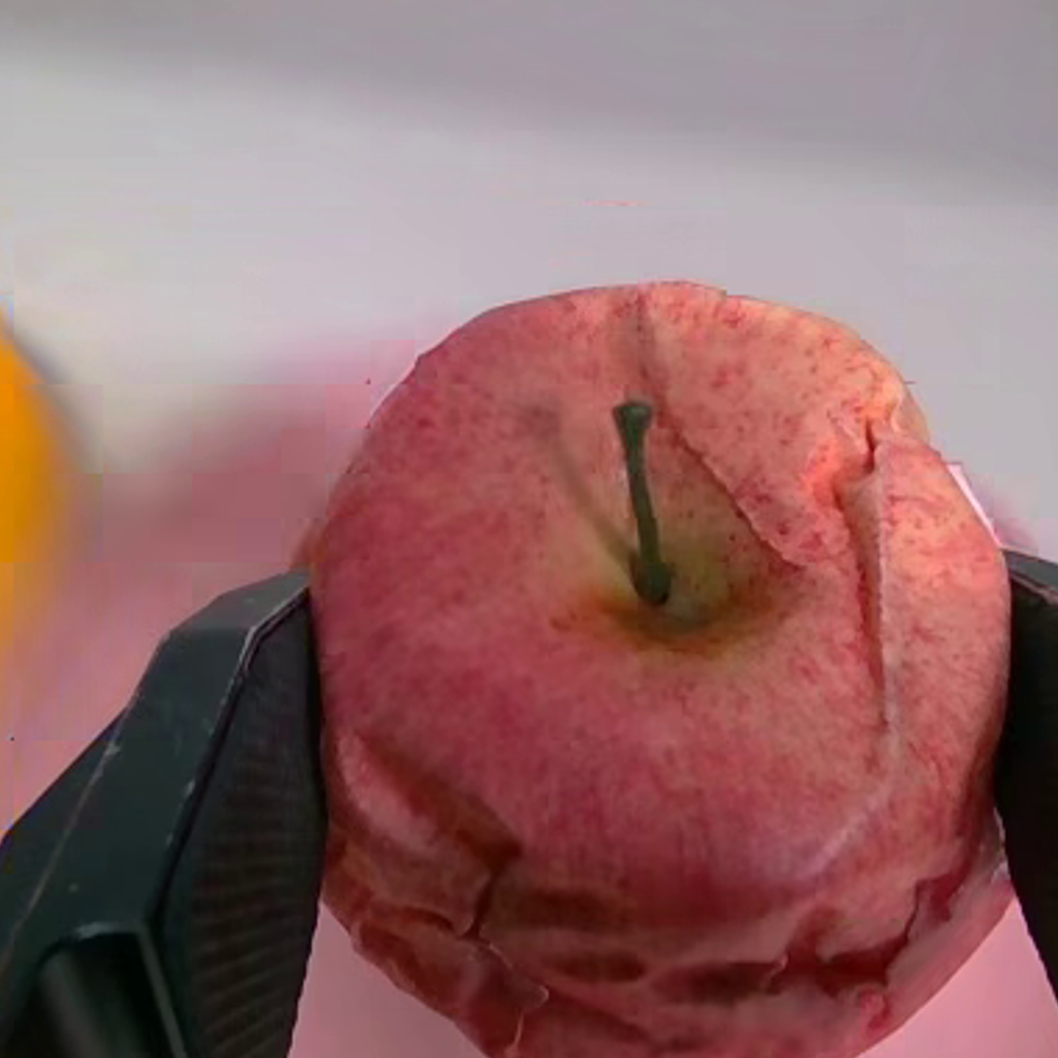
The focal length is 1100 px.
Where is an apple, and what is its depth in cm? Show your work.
Pixel: (655, 566)
Endpoints: (323, 709), (1007, 675)
Size in the image = sqrt((1007 - 323)^2 + (709 - 675)^2) = 685 px
Actual size: about 5.1 cm
Depth = focal length * actual size / size in the image = 1100 * 5.1 / 685 = 8.2 cm
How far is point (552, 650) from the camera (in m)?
0.079
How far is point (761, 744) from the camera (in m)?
0.074
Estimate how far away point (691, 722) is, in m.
0.075
